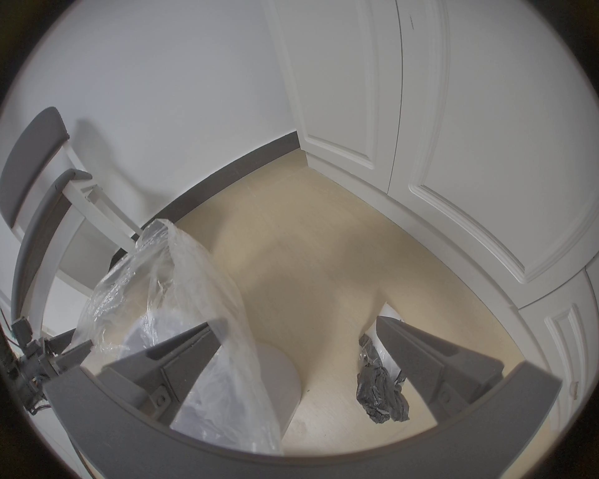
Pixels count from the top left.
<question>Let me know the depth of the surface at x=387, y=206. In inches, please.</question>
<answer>16in.</answer>
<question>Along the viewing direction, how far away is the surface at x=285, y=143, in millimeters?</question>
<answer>733mm.</answer>
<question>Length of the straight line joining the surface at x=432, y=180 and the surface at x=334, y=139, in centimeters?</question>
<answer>28cm.</answer>
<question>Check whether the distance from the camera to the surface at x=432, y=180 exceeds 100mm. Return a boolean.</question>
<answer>True</answer>
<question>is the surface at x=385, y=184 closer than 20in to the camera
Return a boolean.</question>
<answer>True</answer>
